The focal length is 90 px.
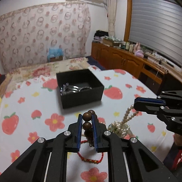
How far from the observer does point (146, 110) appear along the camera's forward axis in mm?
112

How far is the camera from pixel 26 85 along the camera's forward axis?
690 mm

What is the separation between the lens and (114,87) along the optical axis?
35.3 cm

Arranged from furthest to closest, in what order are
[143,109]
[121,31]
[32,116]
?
1. [121,31]
2. [32,116]
3. [143,109]

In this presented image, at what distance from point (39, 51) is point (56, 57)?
0.465 m

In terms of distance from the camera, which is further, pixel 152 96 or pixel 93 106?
pixel 152 96

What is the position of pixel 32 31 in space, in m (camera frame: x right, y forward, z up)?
(-1.209, 1.175, 1.305)

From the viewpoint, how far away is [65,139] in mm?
67

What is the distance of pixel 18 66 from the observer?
1413 mm

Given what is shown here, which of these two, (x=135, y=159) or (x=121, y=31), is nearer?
(x=135, y=159)

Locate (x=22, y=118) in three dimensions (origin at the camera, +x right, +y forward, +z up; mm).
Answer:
(-206, 187, -80)

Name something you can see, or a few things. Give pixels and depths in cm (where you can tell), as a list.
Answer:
- black box [79,88]
- wooden bead bracelet [87,119]
- red cord [90,159]
- strawberry-print cloth [31,101]: 24.5 cm

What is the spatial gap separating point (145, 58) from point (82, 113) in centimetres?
167.6

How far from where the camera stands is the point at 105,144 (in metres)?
0.065

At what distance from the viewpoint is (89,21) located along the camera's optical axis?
164.4 centimetres

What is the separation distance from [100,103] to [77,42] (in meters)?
2.053

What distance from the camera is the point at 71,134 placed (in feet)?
0.239

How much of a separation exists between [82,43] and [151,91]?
6.697 ft
